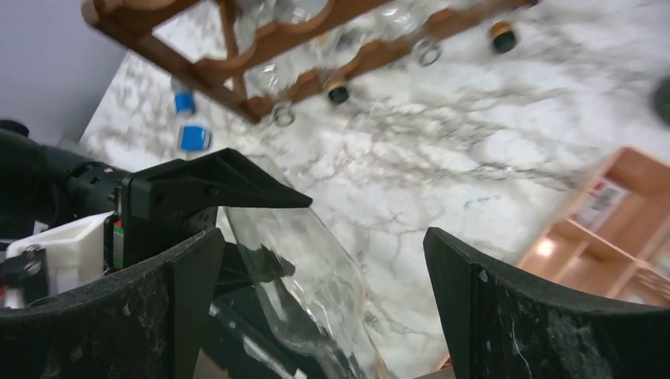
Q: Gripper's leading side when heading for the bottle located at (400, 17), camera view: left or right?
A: Right.
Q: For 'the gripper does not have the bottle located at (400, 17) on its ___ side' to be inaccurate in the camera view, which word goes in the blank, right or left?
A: Right.
